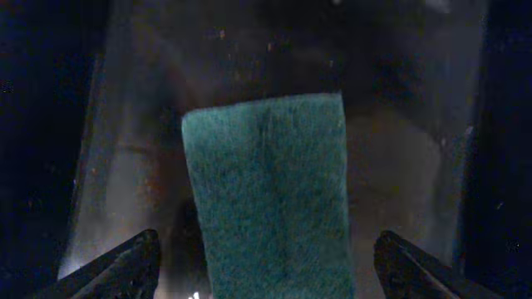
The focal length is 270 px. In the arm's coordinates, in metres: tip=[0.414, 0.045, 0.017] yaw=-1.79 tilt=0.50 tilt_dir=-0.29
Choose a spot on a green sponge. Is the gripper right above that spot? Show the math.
Green sponge: at (255, 221)
Where the gripper would land: (264, 232)
Gap right in the picture ~ -0.003 m
Gap up in the picture ~ 0.005 m
Picture right, in the arm's axes = (cos(yaw), sin(yaw)) = (cos(-1.79), sin(-1.79)) = (-0.217, -0.976)
Picture up, in the arm's axes = (-sin(yaw), cos(yaw)) = (0.976, -0.217)
Move = gap right * picture right + gap up * picture up = -0.003 * (-0.217, -0.976) + 0.005 * (0.976, -0.217) = (0.006, 0.002) m
Goal = tip + move = (0.414, 0.045) + (0.006, 0.002) = (0.420, 0.047) m
Distance to move = sqrt(0.006**2 + 0.002**2) = 0.006 m
Lined up (within 0.02 m)? 0.006 < 0.02, so yes
